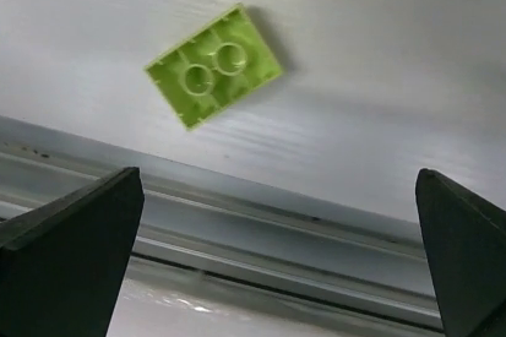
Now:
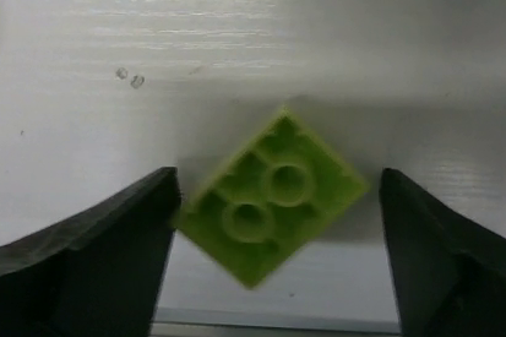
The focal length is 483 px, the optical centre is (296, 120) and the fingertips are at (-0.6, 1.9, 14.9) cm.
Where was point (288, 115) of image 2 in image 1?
[239, 9]
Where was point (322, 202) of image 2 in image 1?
[250, 77]
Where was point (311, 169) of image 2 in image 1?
[247, 51]
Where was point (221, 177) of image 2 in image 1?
[185, 42]
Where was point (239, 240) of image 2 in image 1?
[187, 92]
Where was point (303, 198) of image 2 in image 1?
[238, 71]
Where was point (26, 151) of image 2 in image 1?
[54, 6]
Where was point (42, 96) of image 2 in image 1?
out of view
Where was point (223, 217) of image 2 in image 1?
[180, 72]
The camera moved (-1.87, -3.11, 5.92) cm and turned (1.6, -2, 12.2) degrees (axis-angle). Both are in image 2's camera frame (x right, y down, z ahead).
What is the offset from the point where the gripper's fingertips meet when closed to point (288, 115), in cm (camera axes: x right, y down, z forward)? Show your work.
Same point in image 1: (239, 9)
Lens distortion: small
Without the rotation = (239, 9) rotated by (-1.6, 2, -12.2) degrees = (236, 36)
Shift in y = 36 − 115 = -79 px
Pixels from centre = 36 − 120 = -84 px
Depth = (focal length × move down − pixels from centre × move ahead) / shift = (483 × (-3.11) − (-84) × 5.92) / (-79) = (-1502.13 − (-497.28)) / (-79) = -1004.85 / (-79) = 12.7 cm
Right of the camera = (x − centre x) × depth / focal length = (288 − 296) × 12.7 / 483 = -0.2 cm
Down from the camera = (y − centre y) × depth / focal length = (115 − 120) × 12.7 / 483 = -0.1 cm
Offset = (right, down, depth) − fingertips = (-0.2, -0.1, 12.7) − (-0.6, 1.9, 14.9) = (0.4, -2.0, -2.2) cm
Would the fingertips close on that exact spot? no
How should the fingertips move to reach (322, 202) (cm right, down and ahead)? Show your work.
Same point in image 1: (250, 77)
Lens distortion: small
Without the rotation = (250, 77) rotated by (-1.6, 2, -12.2) degrees = (260, 99)
Shift in y = 99 − 202 = -103 px
Pixels from centre = 99 − 120 = -21 px
Depth = (focal length × move down − pixels from centre × move ahead) / shift = (483 × (-3.11) − (-21) × 5.92) / (-103) = (-1502.13 − (-124.32)) / (-103) = -1377.81 / (-103) = 13.4 cm
Right of the camera = (x − centre x) × depth / focal length = (322 − 296) × 13.4 / 483 = 0.7 cm
Down from the camera = (y − centre y) × depth / focal length = (202 − 120) × 13.4 / 483 = 2.3 cm
Offset = (right, down, depth) − fingertips = (0.7, 2.3, 13.4) − (-0.6, 1.9, 14.9) = (1.3, 0.4, -1.5) cm
Would the fingertips close on that exact spot? yes
